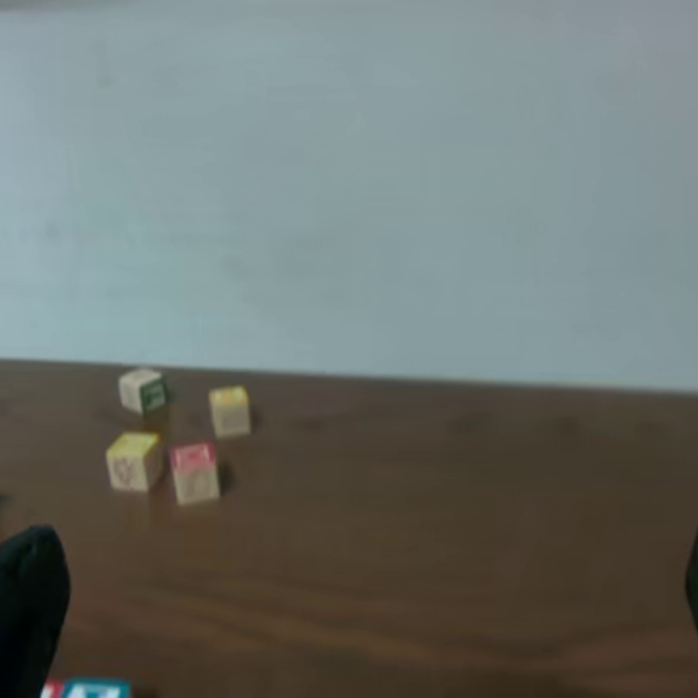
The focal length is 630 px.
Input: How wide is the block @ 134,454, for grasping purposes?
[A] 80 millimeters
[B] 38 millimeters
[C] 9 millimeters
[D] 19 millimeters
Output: B
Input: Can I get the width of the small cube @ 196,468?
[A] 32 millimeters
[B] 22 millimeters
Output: A
